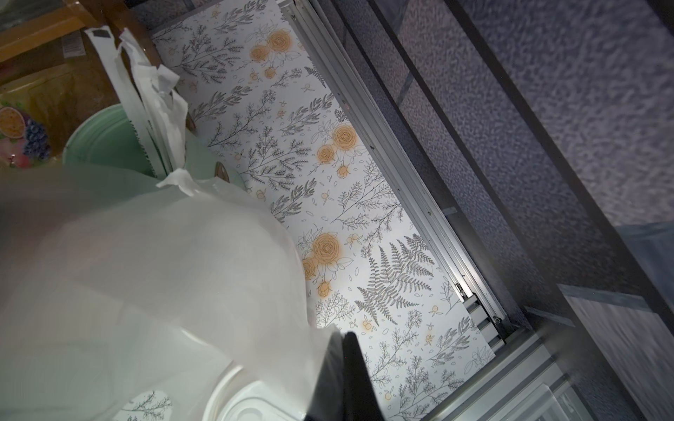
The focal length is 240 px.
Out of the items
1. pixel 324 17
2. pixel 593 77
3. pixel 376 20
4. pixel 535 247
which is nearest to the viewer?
pixel 593 77

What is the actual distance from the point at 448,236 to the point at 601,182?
0.22 meters

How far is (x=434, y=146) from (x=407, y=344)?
279 mm

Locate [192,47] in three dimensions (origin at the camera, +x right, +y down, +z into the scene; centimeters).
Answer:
(-24.8, -25.8, 39.5)

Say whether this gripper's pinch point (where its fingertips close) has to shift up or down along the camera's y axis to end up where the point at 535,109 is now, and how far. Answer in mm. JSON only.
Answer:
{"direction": "up", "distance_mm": 133}

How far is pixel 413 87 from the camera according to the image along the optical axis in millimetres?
331

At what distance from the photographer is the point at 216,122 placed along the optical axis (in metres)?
0.38

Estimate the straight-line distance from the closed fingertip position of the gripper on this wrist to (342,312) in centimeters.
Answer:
27.2

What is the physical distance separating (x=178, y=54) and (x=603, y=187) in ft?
1.86

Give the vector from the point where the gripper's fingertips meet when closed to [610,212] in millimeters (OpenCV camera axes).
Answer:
(220, -51, 96)

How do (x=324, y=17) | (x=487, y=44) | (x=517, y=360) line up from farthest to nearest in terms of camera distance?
(x=324, y=17)
(x=517, y=360)
(x=487, y=44)

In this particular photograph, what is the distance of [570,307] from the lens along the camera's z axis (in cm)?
27.7

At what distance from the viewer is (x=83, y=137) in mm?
217

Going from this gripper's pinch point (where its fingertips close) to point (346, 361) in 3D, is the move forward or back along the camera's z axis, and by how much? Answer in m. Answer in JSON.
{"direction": "back", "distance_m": 0.018}

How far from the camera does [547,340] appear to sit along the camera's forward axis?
1.142 ft

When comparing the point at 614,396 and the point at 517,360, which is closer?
the point at 614,396

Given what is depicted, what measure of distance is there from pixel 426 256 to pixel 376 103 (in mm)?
264

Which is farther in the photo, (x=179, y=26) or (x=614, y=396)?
(x=179, y=26)

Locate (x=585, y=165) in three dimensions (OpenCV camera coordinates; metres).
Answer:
(0.199, -0.035, 0.191)

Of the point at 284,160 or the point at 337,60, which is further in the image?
the point at 337,60

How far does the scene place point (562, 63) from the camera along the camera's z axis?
0.562 feet

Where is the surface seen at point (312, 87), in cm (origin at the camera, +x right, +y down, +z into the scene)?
(-4.6, -19.8, 40.2)

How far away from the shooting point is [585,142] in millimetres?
183

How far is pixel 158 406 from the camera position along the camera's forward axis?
0.32 meters

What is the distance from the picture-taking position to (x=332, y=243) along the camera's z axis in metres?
0.37

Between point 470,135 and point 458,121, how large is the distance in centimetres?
2.2

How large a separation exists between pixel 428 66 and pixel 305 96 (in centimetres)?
20.0
